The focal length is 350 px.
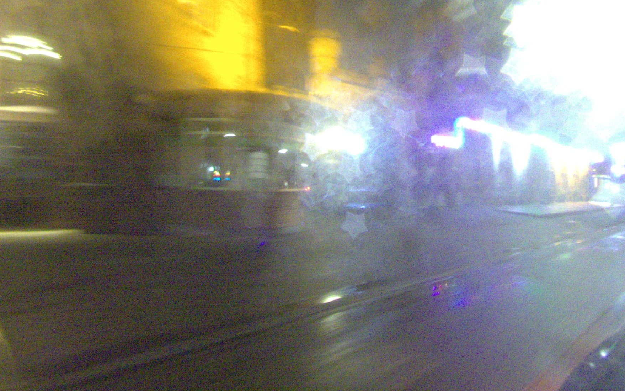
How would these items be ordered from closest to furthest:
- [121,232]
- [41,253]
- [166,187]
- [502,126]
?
[41,253] < [121,232] < [166,187] < [502,126]

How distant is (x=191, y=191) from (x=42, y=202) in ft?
11.4

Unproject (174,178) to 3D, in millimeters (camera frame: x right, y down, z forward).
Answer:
(-3553, -428, 9027)

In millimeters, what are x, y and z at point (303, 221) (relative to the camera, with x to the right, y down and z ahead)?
(-310, 792, 11313)

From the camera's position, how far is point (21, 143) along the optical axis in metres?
8.11

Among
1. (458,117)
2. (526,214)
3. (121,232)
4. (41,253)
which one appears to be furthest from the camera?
(458,117)

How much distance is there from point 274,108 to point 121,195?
13.6ft

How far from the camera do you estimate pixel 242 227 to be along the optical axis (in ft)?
28.0

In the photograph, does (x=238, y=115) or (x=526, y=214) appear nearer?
(x=238, y=115)

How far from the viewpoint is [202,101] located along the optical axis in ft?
25.3

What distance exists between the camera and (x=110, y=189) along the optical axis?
826 cm

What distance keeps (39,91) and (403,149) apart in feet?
50.2

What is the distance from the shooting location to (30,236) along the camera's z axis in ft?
25.8

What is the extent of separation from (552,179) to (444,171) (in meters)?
16.6

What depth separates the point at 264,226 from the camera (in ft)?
28.8

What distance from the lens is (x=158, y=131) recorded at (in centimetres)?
924

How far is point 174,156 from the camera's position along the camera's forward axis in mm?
9534

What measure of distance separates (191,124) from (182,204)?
75.9 inches

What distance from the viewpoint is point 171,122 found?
9.17m

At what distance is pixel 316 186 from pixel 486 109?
43.9 ft

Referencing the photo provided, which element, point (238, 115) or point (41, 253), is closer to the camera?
point (41, 253)

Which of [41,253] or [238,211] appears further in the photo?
[238,211]

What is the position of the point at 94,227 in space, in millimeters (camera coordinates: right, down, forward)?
(-5079, 725, 8200)
